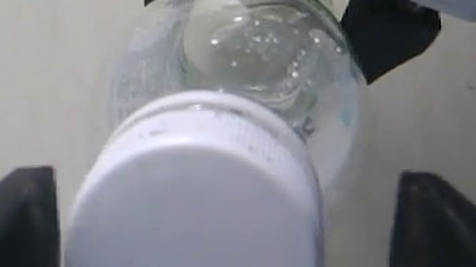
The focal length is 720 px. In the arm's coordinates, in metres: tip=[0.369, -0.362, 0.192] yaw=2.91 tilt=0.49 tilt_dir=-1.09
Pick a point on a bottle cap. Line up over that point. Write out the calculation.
Bottle cap: at (194, 248)
Going straight down, the gripper lands at: (234, 223)
Offset right in the picture ~ 0.000 m
Offset up in the picture ~ 0.001 m
Picture right, in the arm's axes = (cos(yaw), sin(yaw)) = (cos(2.91), sin(2.91)) = (-0.973, 0.230)
Picture up, in the arm's axes = (-sin(yaw), cos(yaw)) = (-0.230, -0.973)
Move = offset right * picture right + offset up * picture up = 0.000 * (-0.973, 0.230) + 0.001 * (-0.230, -0.973) = (0.000, -0.001) m
New position = tip + move = (0.369, -0.362) + (0.000, -0.001) = (0.369, -0.363) m
Distance to move = sqrt(0.000**2 + (-0.001)**2) = 0.001 m
Lined up already (within 0.02 m)? 0.001 < 0.02, so yes
